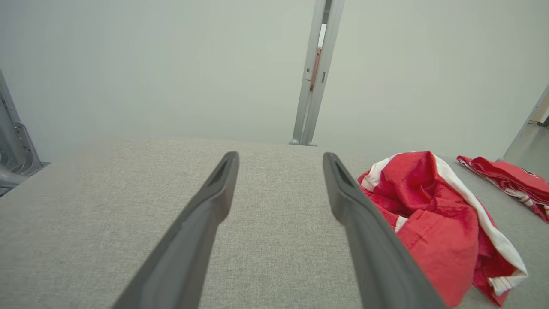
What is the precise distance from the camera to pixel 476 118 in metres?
0.820

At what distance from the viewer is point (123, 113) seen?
0.726m

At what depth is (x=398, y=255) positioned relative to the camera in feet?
0.187

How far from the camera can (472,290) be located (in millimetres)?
217

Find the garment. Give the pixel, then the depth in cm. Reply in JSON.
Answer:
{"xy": [433, 223], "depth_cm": 22.6}

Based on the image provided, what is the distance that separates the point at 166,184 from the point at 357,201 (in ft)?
1.000

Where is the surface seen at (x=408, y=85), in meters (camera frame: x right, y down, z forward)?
(0.477, -0.221, 0.736)

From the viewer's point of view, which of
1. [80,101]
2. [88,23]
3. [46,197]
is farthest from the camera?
[80,101]

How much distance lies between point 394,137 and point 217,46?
741 millimetres

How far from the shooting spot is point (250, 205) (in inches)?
11.36

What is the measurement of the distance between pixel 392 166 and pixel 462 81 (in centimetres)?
74.9

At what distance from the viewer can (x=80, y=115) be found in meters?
0.716

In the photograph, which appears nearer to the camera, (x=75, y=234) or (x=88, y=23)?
(x=75, y=234)

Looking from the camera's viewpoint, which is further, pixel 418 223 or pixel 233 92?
pixel 233 92

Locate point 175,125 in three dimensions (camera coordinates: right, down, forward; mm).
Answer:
(-362, -79, 761)

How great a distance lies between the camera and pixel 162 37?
62.4cm

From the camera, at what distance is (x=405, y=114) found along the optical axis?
789 millimetres

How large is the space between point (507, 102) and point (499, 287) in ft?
3.243
